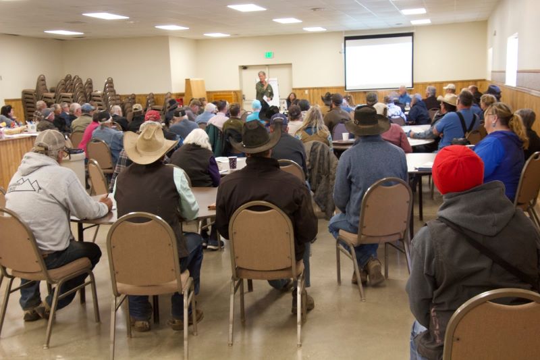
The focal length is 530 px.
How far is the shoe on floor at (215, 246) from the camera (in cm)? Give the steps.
Edges: (205, 246), (224, 244)
True size ≈ 18.9 cm
Apparent size = √((224 - 205)² + (246 - 244)²) = 19 px
Depth = focal length · true size / apparent size = 530 · 18.9 / 19 = 527.2 cm
